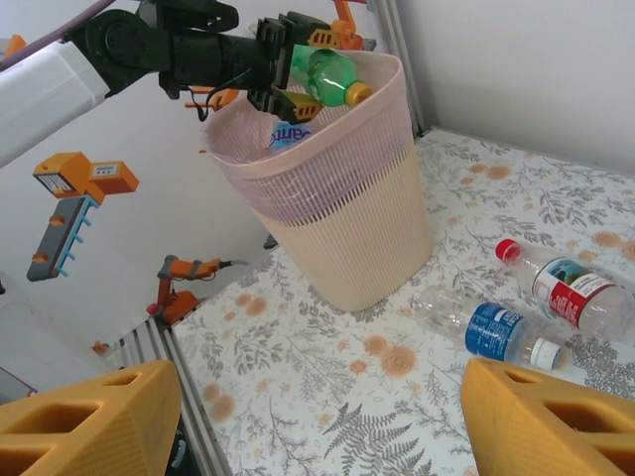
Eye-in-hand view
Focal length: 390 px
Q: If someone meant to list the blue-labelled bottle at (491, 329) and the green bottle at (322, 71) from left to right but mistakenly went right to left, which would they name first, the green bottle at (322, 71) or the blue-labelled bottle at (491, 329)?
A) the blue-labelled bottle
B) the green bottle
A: A)
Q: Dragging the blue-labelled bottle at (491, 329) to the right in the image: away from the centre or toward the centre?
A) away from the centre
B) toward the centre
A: A)
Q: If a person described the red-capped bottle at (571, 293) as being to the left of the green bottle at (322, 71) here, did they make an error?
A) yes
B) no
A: A)
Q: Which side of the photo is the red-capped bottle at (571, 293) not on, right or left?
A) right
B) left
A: B)
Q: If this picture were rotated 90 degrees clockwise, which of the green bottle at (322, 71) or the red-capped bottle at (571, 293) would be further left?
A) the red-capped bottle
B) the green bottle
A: A)
